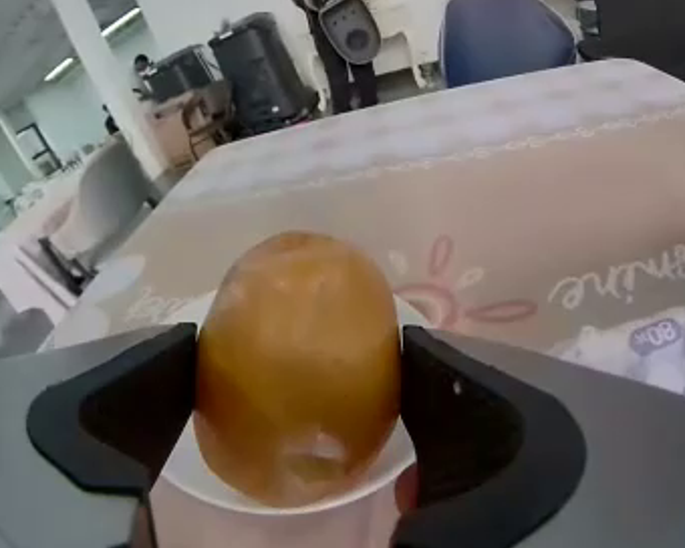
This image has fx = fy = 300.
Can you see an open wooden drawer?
no

Compute the depth of the food in camera coordinates. [metres]
0.070 meters

If I drew a straight line from point [563, 138] to point [127, 115], how long would it be, in metres?
3.113 meters

In this picture, how far from the camera is point [246, 369], in metres?
0.071 meters

